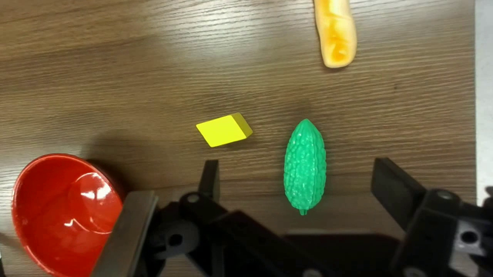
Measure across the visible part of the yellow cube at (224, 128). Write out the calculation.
True span: about 2.7 cm
Edge pixels: (221, 117), (228, 143)
Span in pixels = sqrt((228 - 221)^2 + (143 - 117)^2) = 27 px
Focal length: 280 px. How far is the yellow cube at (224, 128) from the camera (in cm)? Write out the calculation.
Depth = focal length * true span / span in pixels = 280 * 2.7 / 27 = 28.0 cm
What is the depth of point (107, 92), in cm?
34.6
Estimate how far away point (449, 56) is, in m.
0.272
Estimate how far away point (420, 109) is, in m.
0.285
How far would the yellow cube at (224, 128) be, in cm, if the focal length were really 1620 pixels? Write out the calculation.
Depth = focal length * true span / span in pixels = 1620 * 2.7 / 27 = 162.0 cm
